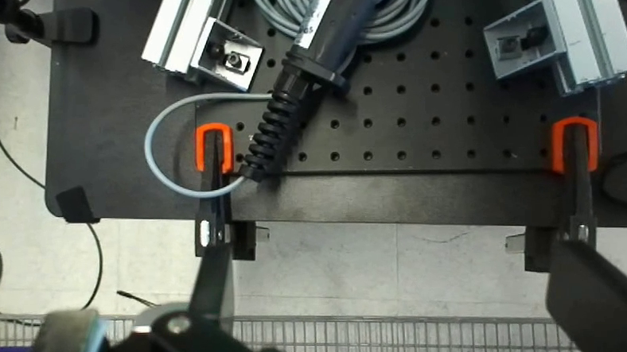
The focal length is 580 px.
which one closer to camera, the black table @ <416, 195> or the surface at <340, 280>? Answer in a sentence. From the camera's viewpoint, the closer of the black table @ <416, 195> and the surface at <340, 280> is the black table @ <416, 195>.
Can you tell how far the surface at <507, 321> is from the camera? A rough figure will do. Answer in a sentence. The scene depth at the surface at <507, 321> is 113 cm.
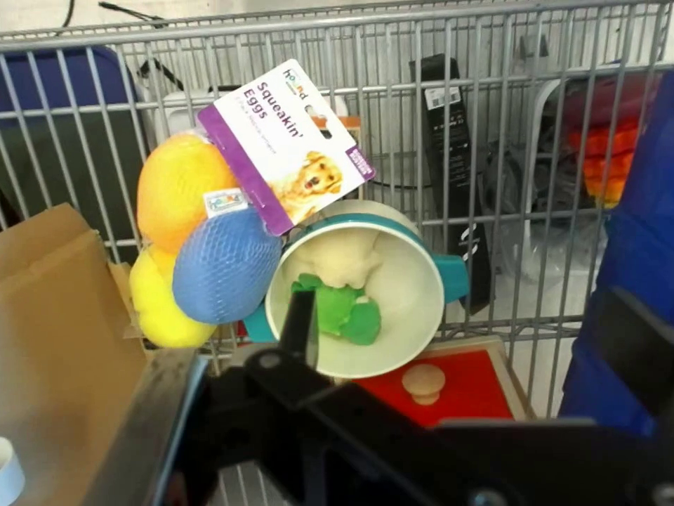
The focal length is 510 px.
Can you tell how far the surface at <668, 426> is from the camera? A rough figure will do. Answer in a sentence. The scene depth at the surface at <668, 426> is 8 cm.
